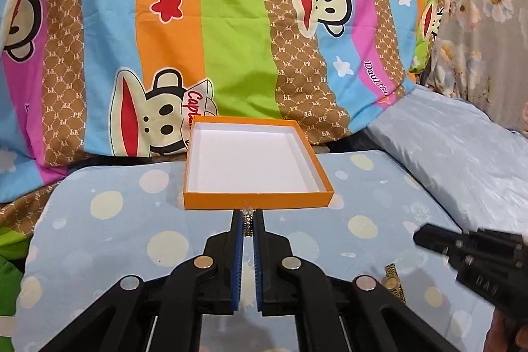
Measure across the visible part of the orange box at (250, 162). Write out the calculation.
Physical span ≈ 21.4 cm
Edges: (186, 162), (319, 162)
Apparent span = 319 - 186 = 133 px
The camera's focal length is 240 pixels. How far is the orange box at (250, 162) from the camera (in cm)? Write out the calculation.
Distance = focal length * physical span / apparent span = 240 * 21.4 / 133 = 38.6 cm
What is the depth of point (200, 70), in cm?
42.9
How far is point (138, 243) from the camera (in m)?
0.250
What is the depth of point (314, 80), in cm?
51.4
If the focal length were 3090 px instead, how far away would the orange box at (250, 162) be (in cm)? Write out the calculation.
Distance = focal length * physical span / apparent span = 3090 * 21.4 / 133 = 497.2 cm
